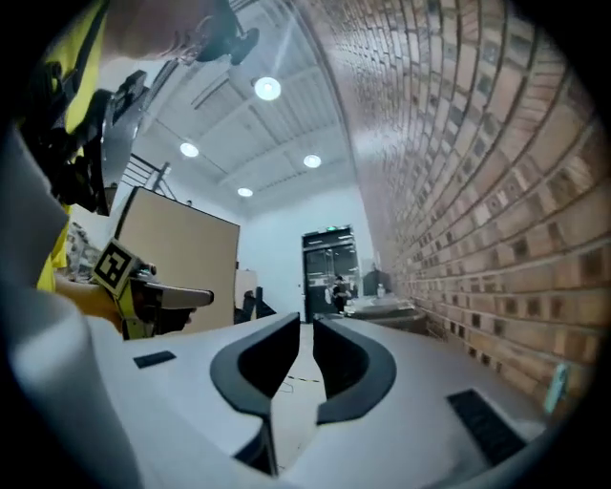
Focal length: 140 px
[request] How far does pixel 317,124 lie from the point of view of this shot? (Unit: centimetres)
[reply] 362.6 centimetres
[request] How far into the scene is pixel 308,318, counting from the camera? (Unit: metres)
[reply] 4.503 metres
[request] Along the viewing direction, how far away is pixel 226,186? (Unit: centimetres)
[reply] 542.2 centimetres
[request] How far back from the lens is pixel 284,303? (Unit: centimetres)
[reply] 481.8 centimetres
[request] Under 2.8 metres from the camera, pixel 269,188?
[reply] nope
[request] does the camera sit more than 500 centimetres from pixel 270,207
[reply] yep
